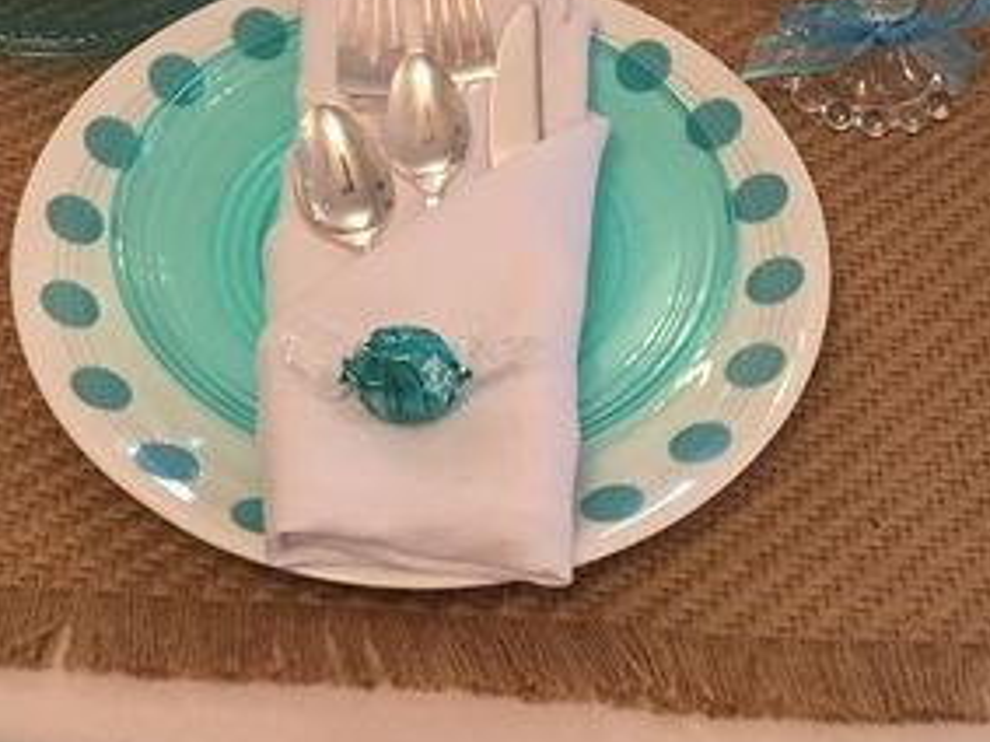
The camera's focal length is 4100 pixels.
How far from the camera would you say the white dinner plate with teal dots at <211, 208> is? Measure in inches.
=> Roughly 54.1 in from the viewpoint.
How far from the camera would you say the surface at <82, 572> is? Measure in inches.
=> Roughly 50.4 in from the viewpoint.
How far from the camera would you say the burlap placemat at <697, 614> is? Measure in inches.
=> Roughly 50.1 in from the viewpoint.
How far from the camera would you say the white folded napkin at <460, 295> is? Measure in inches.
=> Roughly 51.7 in from the viewpoint.
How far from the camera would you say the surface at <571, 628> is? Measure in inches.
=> Roughly 49.9 in from the viewpoint.
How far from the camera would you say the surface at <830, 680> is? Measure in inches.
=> Roughly 49.5 in from the viewpoint.
